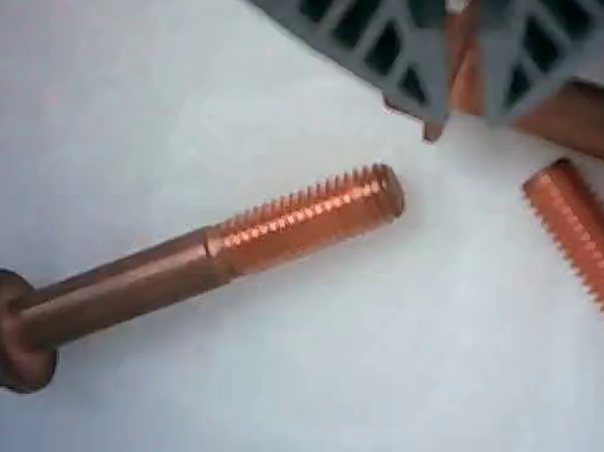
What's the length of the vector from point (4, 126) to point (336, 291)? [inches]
4.1 inches

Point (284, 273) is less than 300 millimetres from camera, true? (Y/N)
Y

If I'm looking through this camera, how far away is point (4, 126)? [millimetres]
Estimated at 157 millimetres.

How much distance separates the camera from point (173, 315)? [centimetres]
15.3 centimetres, roughly.

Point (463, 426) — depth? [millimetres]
The depth is 143 millimetres.

